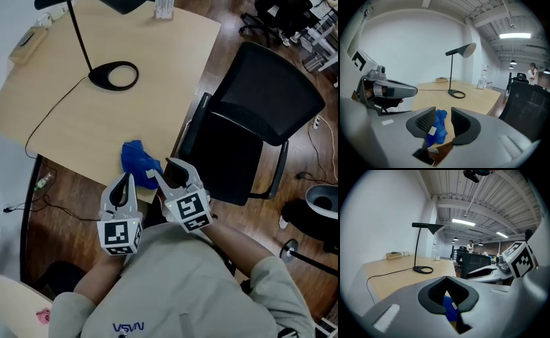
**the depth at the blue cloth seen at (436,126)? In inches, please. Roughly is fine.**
6 inches

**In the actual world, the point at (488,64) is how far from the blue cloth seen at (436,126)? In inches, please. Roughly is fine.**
125 inches

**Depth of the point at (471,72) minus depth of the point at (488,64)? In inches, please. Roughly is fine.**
-30 inches

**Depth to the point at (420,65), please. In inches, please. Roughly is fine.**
36 inches

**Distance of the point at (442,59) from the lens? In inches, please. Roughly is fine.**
42 inches

